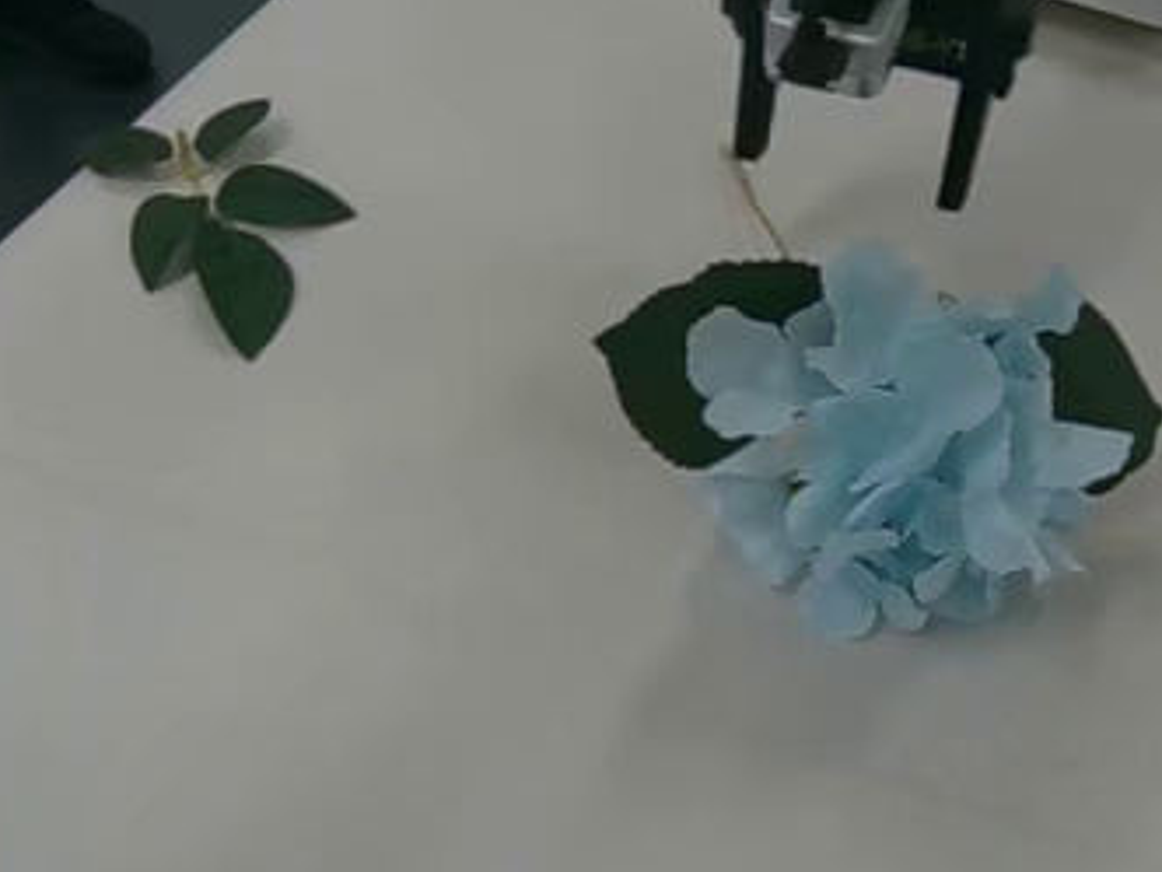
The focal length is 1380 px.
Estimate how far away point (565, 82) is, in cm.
68.3
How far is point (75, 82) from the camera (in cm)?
190.7
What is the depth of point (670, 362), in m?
0.505
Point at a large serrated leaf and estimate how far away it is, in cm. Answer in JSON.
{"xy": [645, 358], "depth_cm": 51.1}
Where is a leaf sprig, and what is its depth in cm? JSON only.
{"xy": [215, 225], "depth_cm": 58.3}
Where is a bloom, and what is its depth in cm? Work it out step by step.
Position in the image: (880, 453)
Endpoints: (715, 507), (1051, 384)
Size in pixels = sqrt((1051 - 715)^2 + (507 - 384)^2) = 358 px
Physical size: about 12.2 cm
Depth = focal length * physical size / size in pixels = 1380 * 12.2 / 358 = 47.0 cm
